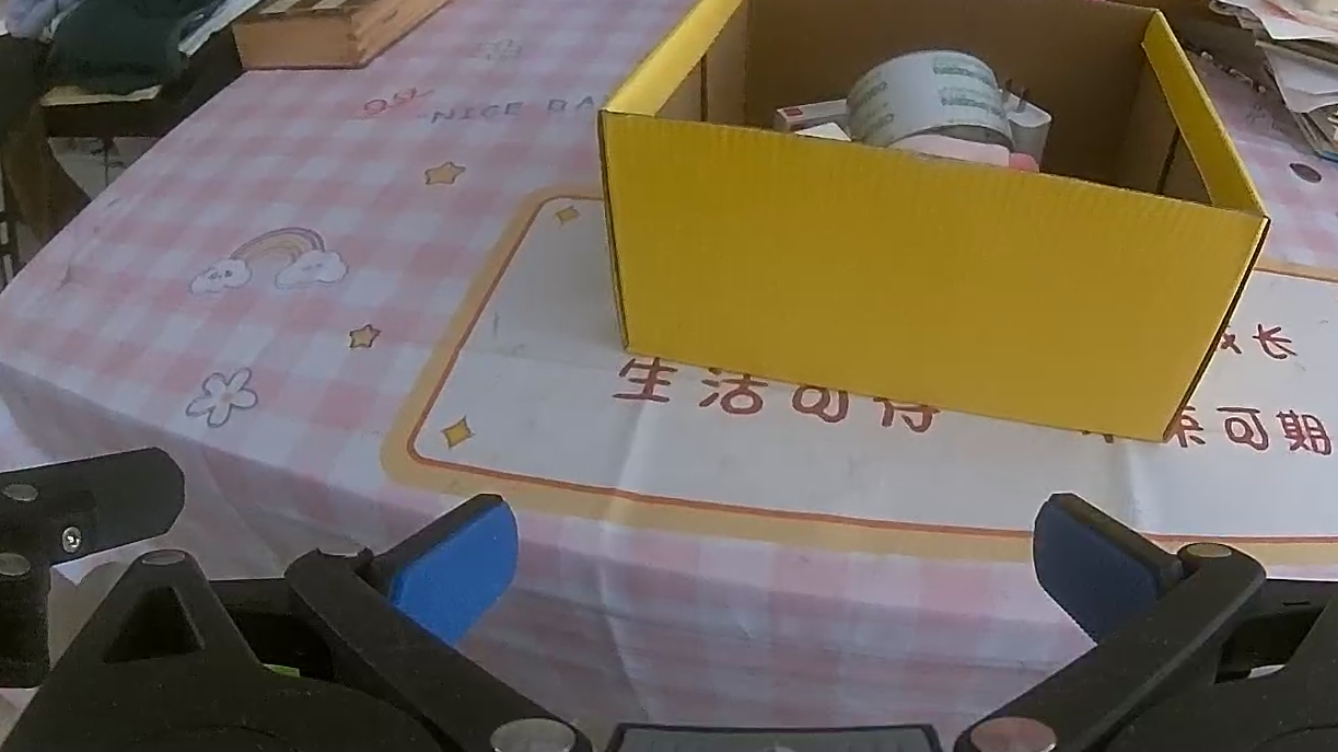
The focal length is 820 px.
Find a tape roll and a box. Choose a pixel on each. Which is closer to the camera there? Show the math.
Tape roll: pixel (935, 90), depth ~ 37.9 cm
Box: pixel (1069, 297), depth ~ 28.6 cm
Compare the depths: 28.6 < 37.9
Closer: box
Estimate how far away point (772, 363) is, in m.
0.342
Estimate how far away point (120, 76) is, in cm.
55.5
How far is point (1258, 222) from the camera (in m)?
0.247
